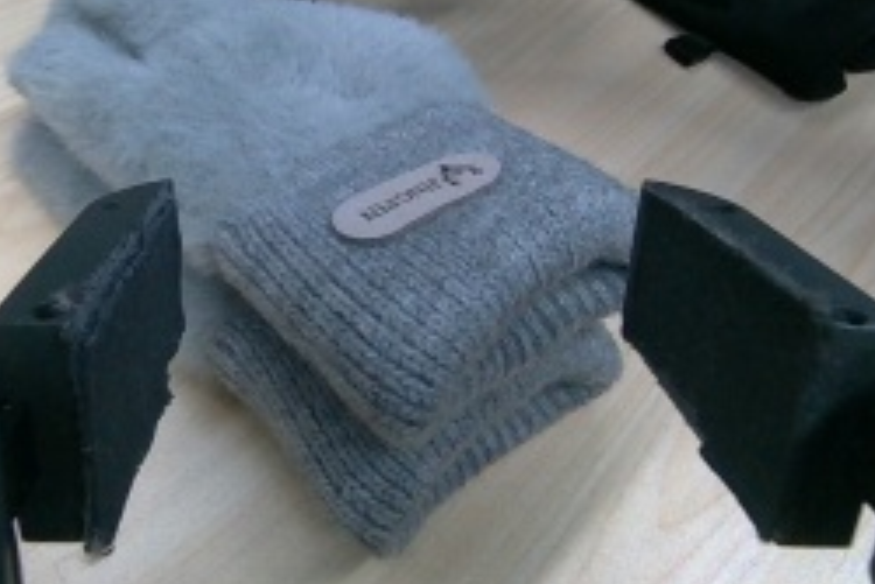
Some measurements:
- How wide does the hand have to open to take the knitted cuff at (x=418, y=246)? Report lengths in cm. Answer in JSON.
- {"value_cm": 7.1}
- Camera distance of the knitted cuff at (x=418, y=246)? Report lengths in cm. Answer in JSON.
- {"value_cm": 15.2}
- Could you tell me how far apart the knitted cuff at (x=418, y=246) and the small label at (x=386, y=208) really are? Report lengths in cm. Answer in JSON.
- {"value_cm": 1.1}
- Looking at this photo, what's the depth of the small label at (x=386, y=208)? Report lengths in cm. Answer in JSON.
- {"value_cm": 15.7}
